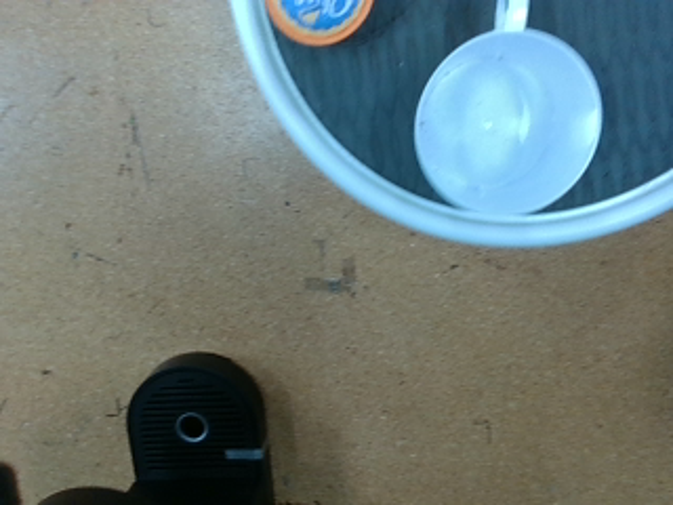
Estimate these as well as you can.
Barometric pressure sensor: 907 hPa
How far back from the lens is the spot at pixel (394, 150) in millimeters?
347 mm
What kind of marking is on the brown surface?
Small dark specks and scuffs
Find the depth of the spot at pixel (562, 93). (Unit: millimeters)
281 mm
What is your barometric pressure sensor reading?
907 hPa
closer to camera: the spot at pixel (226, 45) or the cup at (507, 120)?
The cup at (507, 120)
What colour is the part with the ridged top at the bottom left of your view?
The ridged part is black.
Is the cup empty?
Yes, it looks empty
